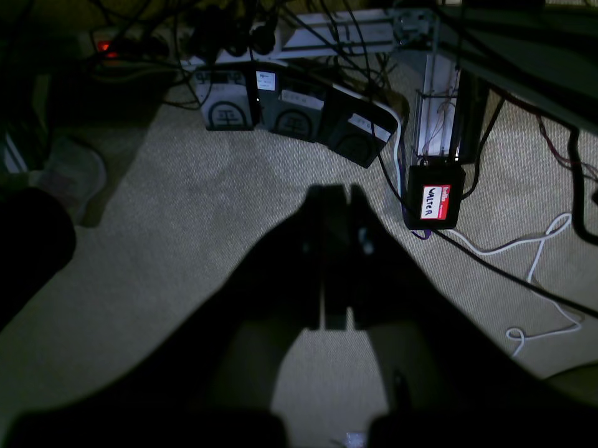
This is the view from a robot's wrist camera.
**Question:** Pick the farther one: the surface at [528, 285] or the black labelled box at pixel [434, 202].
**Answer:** Of the surface at [528, 285] and the black labelled box at pixel [434, 202], the one sitting further away is the surface at [528, 285].

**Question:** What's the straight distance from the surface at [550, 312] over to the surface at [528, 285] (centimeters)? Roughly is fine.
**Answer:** The surface at [550, 312] and the surface at [528, 285] are 13 cm apart.

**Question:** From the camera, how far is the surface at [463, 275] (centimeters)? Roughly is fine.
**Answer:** The camera sees the surface at [463, 275] at a depth of 81 cm.

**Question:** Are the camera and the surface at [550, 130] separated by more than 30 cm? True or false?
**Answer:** true

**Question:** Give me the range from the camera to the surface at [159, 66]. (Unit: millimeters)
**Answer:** The distance from the camera to the surface at [159, 66] is 618 mm.

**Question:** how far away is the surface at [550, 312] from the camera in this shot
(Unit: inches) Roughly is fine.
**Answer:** The surface at [550, 312] appears at a camera distance of 33 in.

